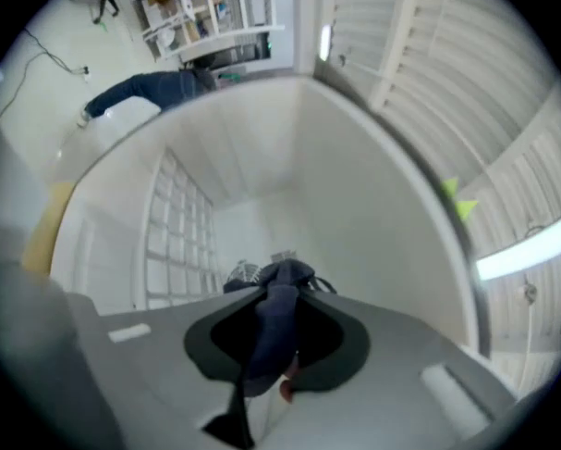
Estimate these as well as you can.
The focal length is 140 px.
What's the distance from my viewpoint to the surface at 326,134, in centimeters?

About 12.5 centimeters.

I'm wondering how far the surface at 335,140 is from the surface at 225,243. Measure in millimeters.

Roughly 250 millimeters in a straight line.

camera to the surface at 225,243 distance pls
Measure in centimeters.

About 26.3 centimeters from the camera.

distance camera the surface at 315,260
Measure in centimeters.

Estimated at 23.6 centimeters.

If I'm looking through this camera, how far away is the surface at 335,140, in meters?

Somewhere near 0.115 meters.

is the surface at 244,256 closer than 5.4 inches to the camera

no

